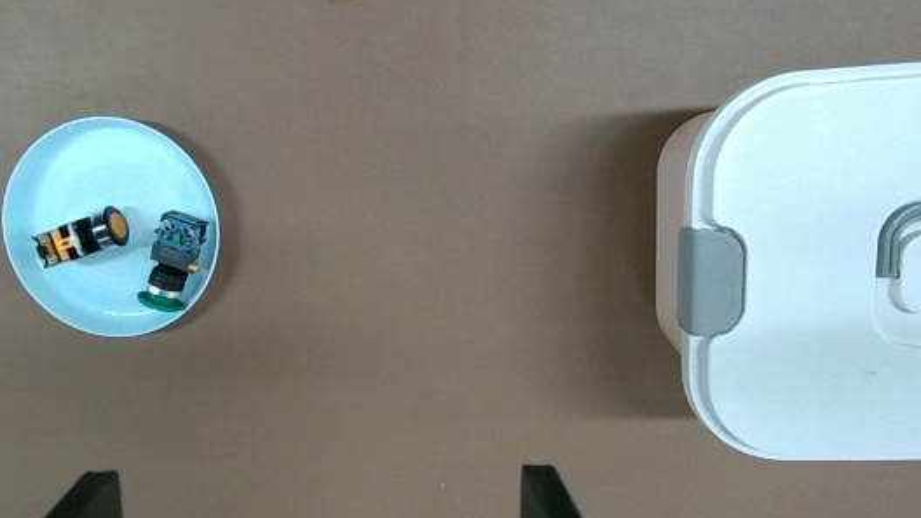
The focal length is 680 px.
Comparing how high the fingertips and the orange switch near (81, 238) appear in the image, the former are lower.
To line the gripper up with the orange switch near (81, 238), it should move 219 millimeters left and 19 millimeters up.
